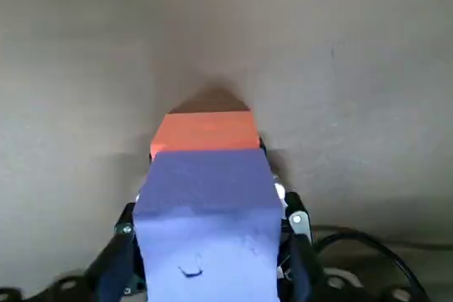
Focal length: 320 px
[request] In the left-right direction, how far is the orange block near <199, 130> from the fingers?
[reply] Should be 11 millimeters left.
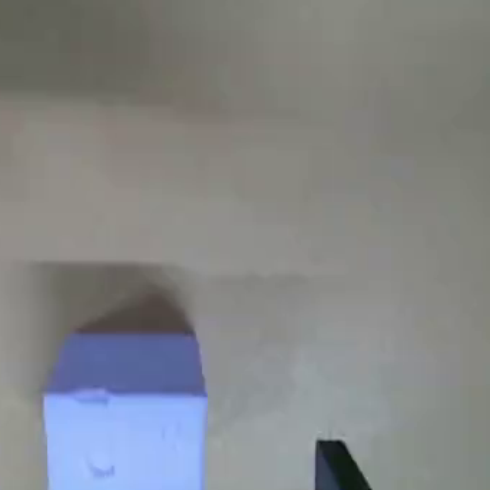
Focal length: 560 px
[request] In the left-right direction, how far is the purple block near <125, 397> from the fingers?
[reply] Should be 13 millimeters left.
